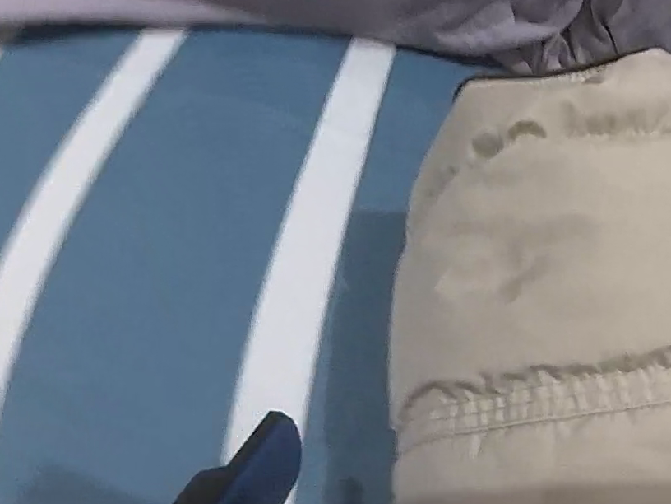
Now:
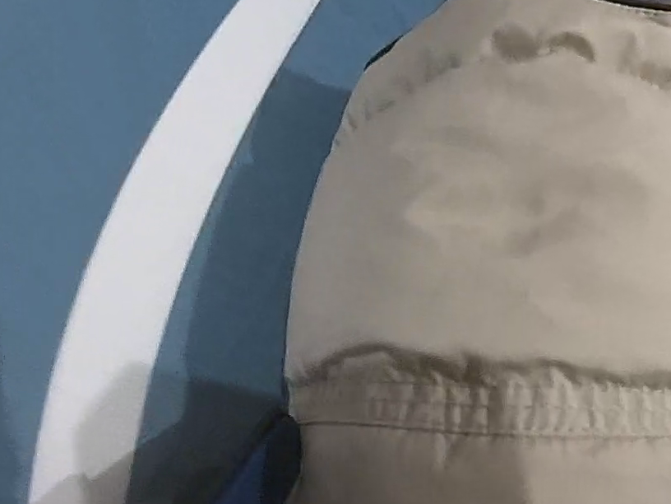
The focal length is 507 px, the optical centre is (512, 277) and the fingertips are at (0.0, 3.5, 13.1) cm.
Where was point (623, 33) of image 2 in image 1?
[563, 103]
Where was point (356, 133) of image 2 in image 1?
[411, 240]
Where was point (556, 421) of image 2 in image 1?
[549, 409]
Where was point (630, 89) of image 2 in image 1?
[577, 147]
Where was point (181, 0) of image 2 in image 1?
[258, 182]
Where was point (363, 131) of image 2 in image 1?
[412, 238]
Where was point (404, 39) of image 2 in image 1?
[424, 162]
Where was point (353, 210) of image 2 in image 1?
[405, 303]
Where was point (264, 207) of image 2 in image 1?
[364, 317]
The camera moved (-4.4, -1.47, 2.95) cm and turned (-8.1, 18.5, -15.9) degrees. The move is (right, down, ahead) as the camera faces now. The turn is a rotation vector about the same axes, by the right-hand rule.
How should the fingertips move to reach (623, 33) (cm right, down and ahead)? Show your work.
Match in image 1: (563, 103)
Lens distortion: noticeable, but triangulation still works here
Corrected for the turn = (563, 103) rotated by (8.1, -18.5, 15.9) degrees = (457, 17)
Disparity in x = 457 - 623 = -166 px
Pixels from centre = 457 - 512 = -55 px
Depth = (focal length * move right - pixels from centre * move ahead) / disparity = (507 * (-4.4) - (-55) * 2.95) / (-166) = (-2230.8 - (-162.25)) / (-166) = -2068.55 / (-166) = 12.5 cm
Right of the camera ≈ 3.0 cm
Down from the camera ≈ -6.7 cm
Offset = (right, down, depth) - fingertips = (3.0, -6.7, 12.5) - (0.0, 3.5, 13.1) = (3.0, -10.2, -0.6) cm
Between the fingers? no
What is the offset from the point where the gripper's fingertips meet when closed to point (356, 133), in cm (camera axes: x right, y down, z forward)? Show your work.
Match in image 1: (411, 240)
Lens distortion: small
Corrected for the turn = (411, 240) rotated by (8.1, -18.5, 15.9) degrees = (247, 102)
Disparity in x = 247 - 356 = -109 px
Pixels from centre = 247 - 512 = -265 px
Depth = (focal length * move right - pixels from centre * move ahead) / disparity = (507 * (-4.4) - (-265) * 2.95) / (-109) = (-2230.8 - (-781.75)) / (-109) = -1449.05 / (-109) = 13.3 cm
Right of the camera ≈ -4.4 cm
Down from the camera ≈ -4.0 cm
Offset = (right, down, depth) - fingertips = (-4.4, -4.0, 13.3) - (0.0, 3.5, 13.1) = (-4.4, -7.5, 0.2) cm
Between the fingers? no
